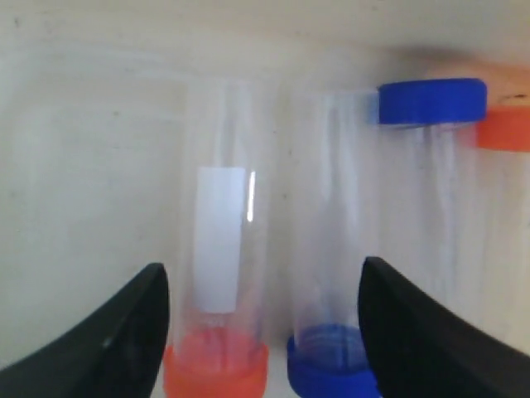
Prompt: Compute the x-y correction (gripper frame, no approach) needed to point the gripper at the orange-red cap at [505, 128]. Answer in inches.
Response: It's 3.2 inches right and 1.6 inches up in the gripper's frame.

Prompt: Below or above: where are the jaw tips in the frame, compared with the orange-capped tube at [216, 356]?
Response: In the frame, the jaw tips are above the orange-capped tube at [216, 356].

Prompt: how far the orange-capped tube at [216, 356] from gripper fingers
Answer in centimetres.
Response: Around 2.8 centimetres, I'd say.

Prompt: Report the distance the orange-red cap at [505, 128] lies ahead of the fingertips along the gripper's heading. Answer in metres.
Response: Roughly 0.032 metres.

